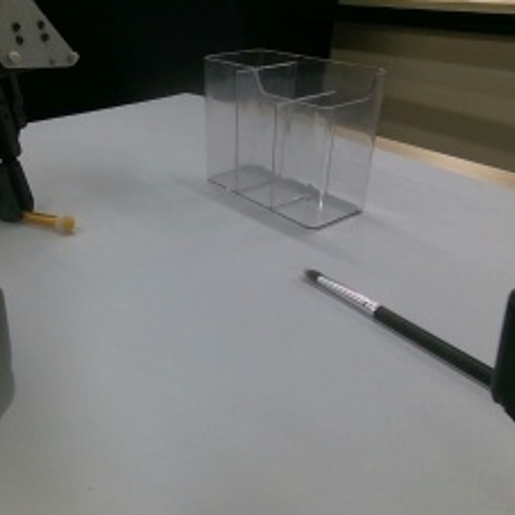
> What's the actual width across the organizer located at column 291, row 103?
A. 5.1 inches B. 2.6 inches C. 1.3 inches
A. 5.1 inches
